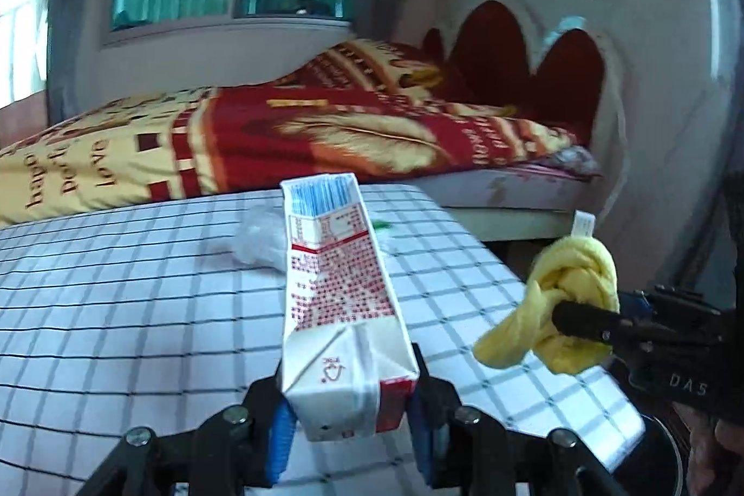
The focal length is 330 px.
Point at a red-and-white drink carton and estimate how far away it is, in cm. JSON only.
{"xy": [339, 300], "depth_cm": 10.1}
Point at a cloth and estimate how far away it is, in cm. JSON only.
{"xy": [577, 273], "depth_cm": 15.4}
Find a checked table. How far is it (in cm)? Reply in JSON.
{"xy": [90, 311], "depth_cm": 26.1}
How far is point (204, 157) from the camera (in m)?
0.496
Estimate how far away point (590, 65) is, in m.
0.690
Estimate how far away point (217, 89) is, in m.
1.125
